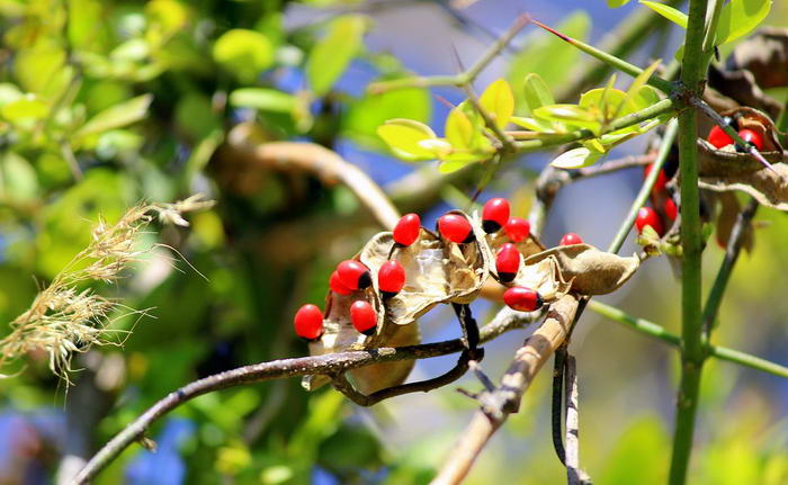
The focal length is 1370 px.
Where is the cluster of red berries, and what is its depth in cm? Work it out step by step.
Location: (396, 272)
Edges: (295, 315), (579, 236)
Span in pixels = sqrt((579 - 295)^2 + (315 - 236)^2) = 295 px
True span ≈ 5.8 cm
Distance = focal length * true span / span in pixels = 1370 * 5.8 / 295 = 26.9 cm
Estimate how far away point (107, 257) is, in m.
0.263
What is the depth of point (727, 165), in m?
0.293
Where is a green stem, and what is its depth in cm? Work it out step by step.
Location: (610, 127)
Edges: (517, 151), (674, 106)
Span in pixels = sqrt((674 - 517)^2 + (151 - 106)^2) = 163 px
True span ≈ 3.0 cm
Distance = focal length * true span / span in pixels = 1370 * 3.0 / 163 = 25.2 cm
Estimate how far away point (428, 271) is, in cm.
27.3
